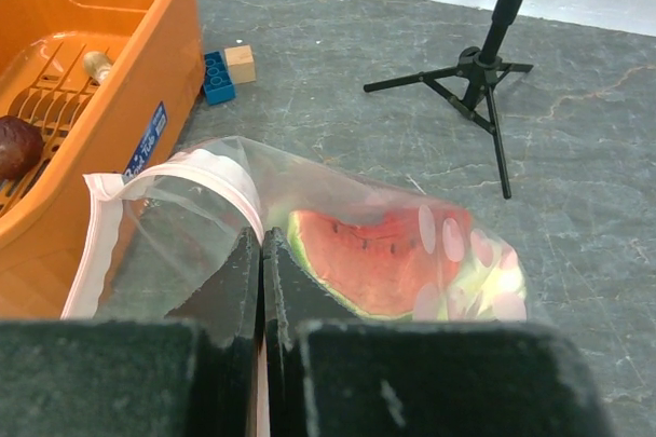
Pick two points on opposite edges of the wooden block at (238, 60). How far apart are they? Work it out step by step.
Real size ≈ 4.0 cm
Edges: (236, 46), (243, 82)
Size in the image = sqrt((243 - 236)^2 + (82 - 46)^2) = 37 px
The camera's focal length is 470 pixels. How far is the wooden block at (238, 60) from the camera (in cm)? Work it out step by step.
Depth = focal length * real size / size in the image = 470 * 4.0 / 37 = 50.8 cm
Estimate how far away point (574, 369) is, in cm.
3.2
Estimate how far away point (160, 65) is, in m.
0.371
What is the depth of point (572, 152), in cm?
44.7
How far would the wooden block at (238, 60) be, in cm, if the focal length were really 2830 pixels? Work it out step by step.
Depth = focal length * real size / size in the image = 2830 * 4.0 / 37 = 305.9 cm
